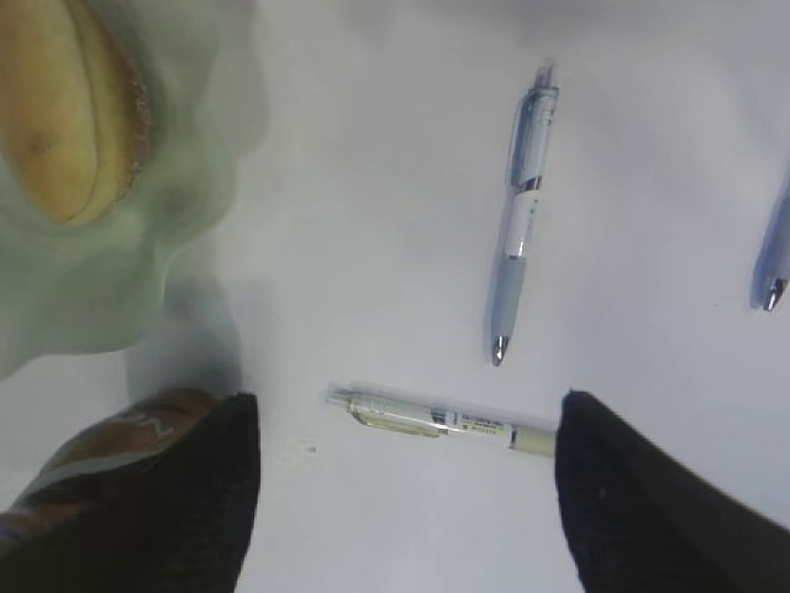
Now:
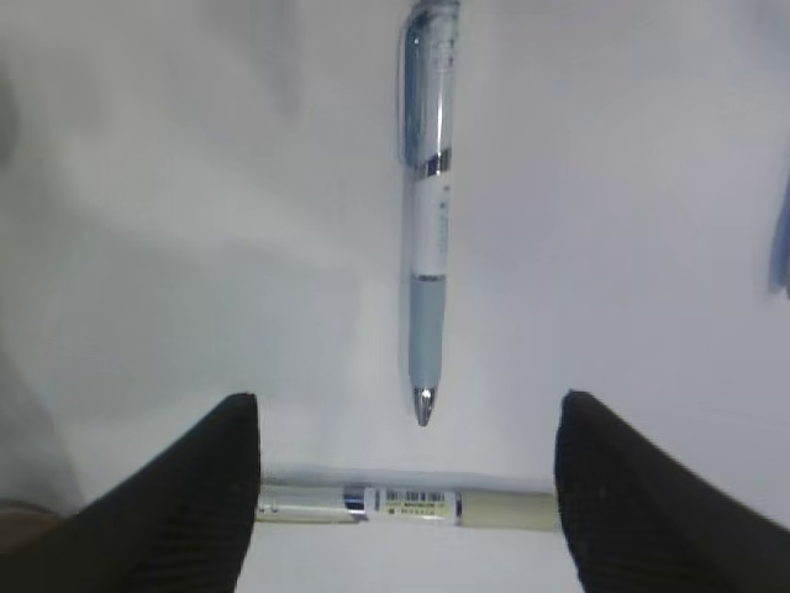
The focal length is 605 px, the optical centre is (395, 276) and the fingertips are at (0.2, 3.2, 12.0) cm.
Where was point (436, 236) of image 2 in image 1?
[525, 231]
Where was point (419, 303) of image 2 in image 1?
[505, 275]
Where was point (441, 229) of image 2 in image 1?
[528, 226]
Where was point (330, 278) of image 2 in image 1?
[445, 253]
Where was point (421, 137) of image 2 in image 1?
[523, 168]
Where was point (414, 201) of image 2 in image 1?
[512, 207]
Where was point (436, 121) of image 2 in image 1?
[535, 158]
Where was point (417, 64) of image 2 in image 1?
[527, 124]
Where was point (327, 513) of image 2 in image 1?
[418, 423]
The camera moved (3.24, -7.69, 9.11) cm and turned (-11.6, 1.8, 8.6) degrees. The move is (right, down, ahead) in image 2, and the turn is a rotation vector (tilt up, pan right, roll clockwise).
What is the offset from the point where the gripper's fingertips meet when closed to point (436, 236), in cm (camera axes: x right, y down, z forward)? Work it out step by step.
Match in image 1: (525, 231)
Lens distortion: small
With the camera's turn undone = (525, 231) rotated by (11.6, -1.8, -8.6) degrees = (492, 87)
Parallax in y = 87 - 236 = -149 px
Pixels from centre = 87 - 276 = -189 px
Depth = (focal length × move down - pixels from centre × move ahead) / parallax = (605 × (-7.69) - (-189) × 9.11) / (-149) = (-4652.45 - (-1721.79)) / (-149) = -2930.66 / (-149) = 19.7 cm
Right of the camera = (x - centre x) × depth / focal length = (436 - 395) × 19.7 / 605 = 1.3 cm
Down from the camera = (y - centre y) × depth / focal length = (236 - 276) × 19.7 / 605 = -1.3 cm
From the fingertips = (right, down, depth) - fingertips = (1.3, -1.3, 19.7) - (0.2, 3.2, 12.0) = (1.1, -4.5, 7.7) cm
Between the fingers? no
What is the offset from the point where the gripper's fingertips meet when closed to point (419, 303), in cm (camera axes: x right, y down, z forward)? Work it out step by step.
Match in image 1: (505, 275)
Lens distortion: small
With the camera's turn undone = (505, 275) rotated by (11.6, -1.8, -8.6) degrees = (477, 136)
Parallax in y = 136 - 303 = -167 px
Pixels from centre = 136 - 276 = -140 px
Depth = (focal length × move down - pixels from centre × move ahead) / parallax = (605 × (-7.69) - (-140) × 9.11) / (-167) = (-4652.45 - (-1275.4)) / (-167) = -3377.05 / (-167) = 20.2 cm
Right of the camera = (x - centre x) × depth / focal length = (419 - 395) × 20.2 / 605 = 0.8 cm
Down from the camera = (y - centre y) × depth / focal length = (303 - 276) × 20.2 / 605 = 0.9 cm
From the fingertips = (right, down, depth) - fingertips = (0.8, 0.9, 20.2) - (0.2, 3.2, 12.0) = (0.6, -2.3, 8.2) cm
Between the fingers? no
